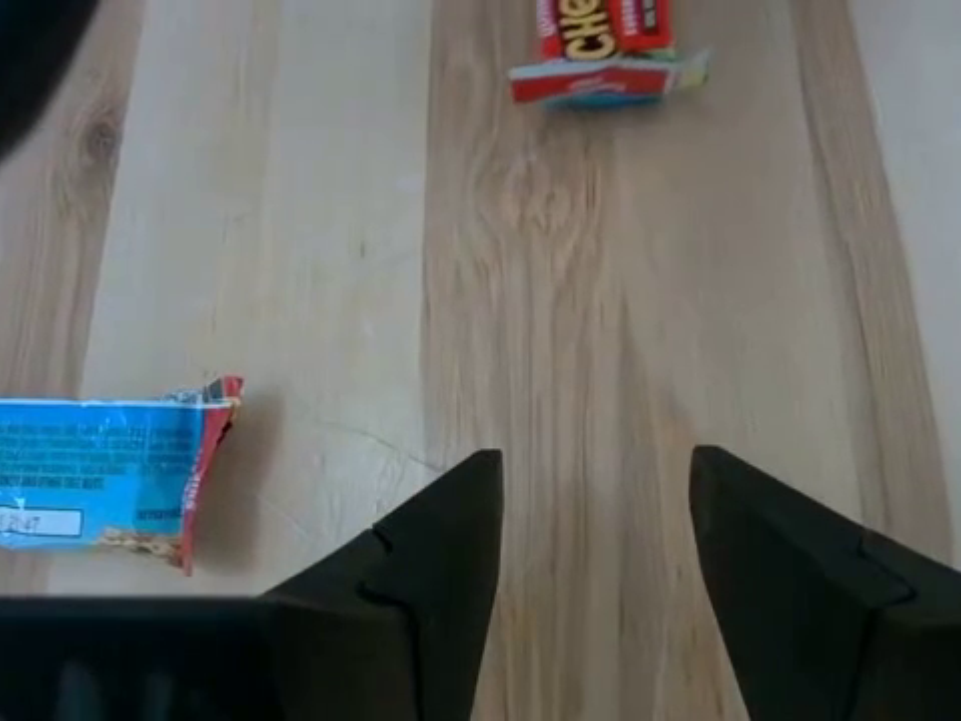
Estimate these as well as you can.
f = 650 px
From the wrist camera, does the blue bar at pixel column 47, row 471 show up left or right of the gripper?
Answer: left
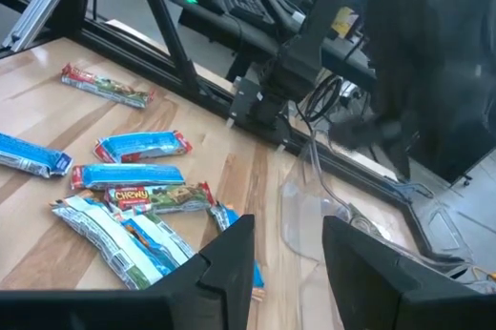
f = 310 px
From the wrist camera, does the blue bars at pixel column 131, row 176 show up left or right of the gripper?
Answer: left
